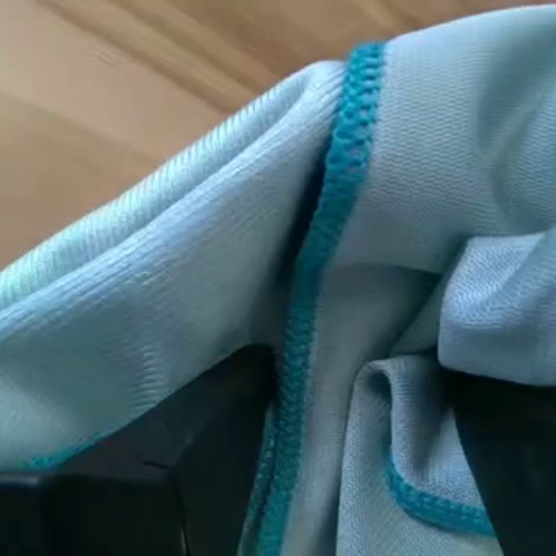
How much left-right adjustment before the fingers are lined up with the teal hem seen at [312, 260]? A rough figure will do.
Left 1 cm
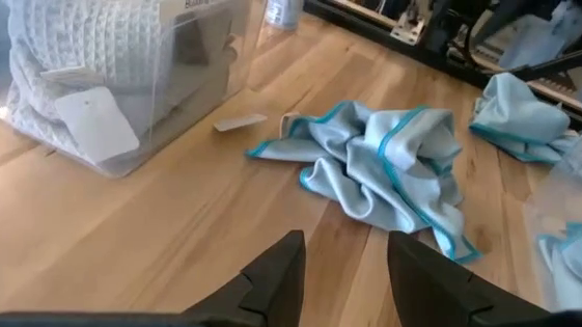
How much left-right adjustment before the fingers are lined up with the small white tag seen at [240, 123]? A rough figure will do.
Left 9 cm
